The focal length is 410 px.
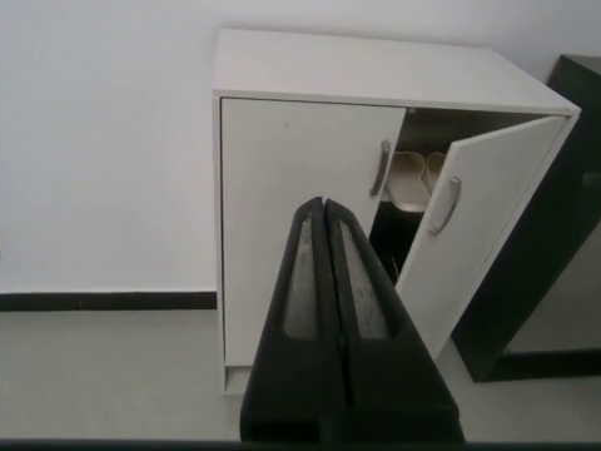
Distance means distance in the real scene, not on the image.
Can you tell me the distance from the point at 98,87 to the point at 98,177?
20.5 cm

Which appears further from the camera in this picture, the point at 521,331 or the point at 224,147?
the point at 521,331

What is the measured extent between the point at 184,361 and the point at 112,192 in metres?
0.478

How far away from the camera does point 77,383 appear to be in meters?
0.995

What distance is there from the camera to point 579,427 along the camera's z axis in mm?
1153

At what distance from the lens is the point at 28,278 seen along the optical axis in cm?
104.3

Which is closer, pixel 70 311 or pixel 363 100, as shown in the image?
pixel 363 100

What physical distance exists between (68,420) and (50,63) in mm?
782

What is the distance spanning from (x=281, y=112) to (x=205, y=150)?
36.5 cm

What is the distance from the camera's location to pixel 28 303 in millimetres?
1093

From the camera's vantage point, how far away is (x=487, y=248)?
746 millimetres

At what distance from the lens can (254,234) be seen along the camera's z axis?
65.2cm

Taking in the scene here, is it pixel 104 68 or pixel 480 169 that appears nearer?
pixel 480 169

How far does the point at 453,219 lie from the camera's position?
0.604 m

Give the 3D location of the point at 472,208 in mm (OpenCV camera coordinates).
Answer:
(256, -25, 618)

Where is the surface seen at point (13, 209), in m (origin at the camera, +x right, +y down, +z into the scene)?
(-0.648, -0.035, 0.903)

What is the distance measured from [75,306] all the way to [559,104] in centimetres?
119.1

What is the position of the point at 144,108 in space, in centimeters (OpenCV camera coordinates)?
(-30.4, -22.8, 79.2)

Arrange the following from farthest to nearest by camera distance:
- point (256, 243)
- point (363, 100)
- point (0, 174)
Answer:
point (0, 174) > point (256, 243) > point (363, 100)

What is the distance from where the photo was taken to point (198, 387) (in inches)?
40.52

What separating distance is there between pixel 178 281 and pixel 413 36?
32.27 inches

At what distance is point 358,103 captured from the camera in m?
0.534

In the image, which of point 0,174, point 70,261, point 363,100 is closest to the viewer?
point 363,100
